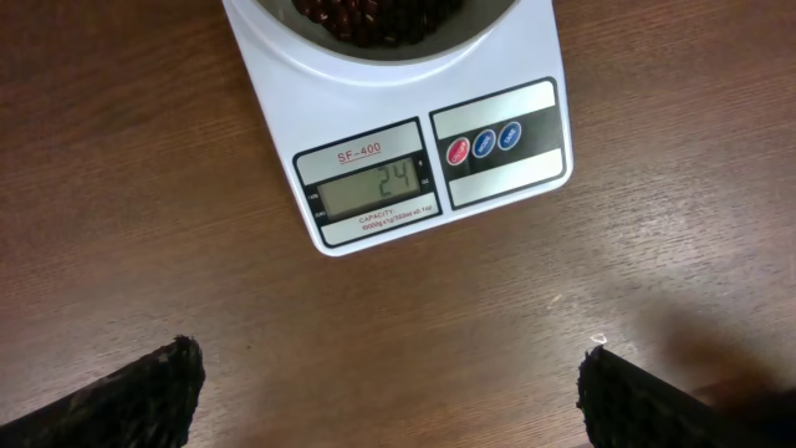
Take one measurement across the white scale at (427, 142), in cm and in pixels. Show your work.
Real size ≈ 15.2 cm
Edge pixels: (271, 131), (557, 43)
Size in the image = √((557 − 271)² + (131 − 43)²) = 299 px
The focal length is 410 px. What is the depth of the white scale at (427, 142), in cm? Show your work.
Distance = focal length × real size ÷ size in the image = 410 × 15.2 ÷ 299 = 20.8 cm
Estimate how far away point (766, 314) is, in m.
0.285
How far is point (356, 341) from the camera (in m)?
0.260
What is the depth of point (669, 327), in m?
0.280
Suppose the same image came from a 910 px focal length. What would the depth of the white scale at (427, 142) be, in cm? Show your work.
Distance = focal length × real size ÷ size in the image = 910 × 15.2 ÷ 299 = 46.3 cm
